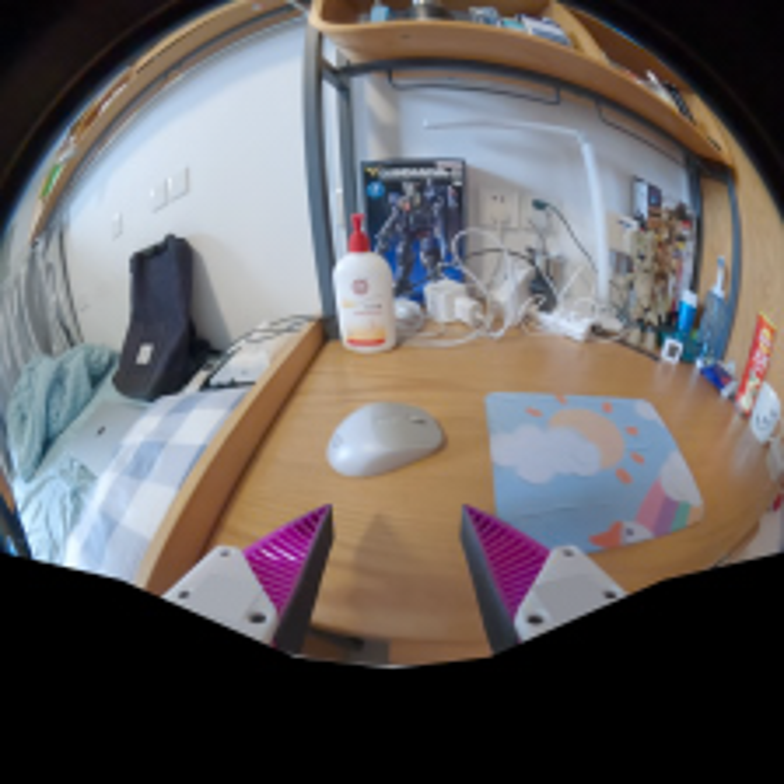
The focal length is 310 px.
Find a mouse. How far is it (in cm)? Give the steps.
Location: (372, 439)
Endpoints: (331, 457), (431, 416)
Apparent size = √((431 - 331)² + (457 - 416)²) = 108 px
Actual size ≈ 10.3 cm
Distance = focal length · actual size / apparent size = 310 · 10.3 / 108 = 29.6 cm
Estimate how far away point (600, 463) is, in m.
0.25
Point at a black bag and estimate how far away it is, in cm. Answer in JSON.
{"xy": [162, 351], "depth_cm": 63.9}
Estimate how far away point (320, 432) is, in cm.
32.5
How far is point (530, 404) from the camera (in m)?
0.34
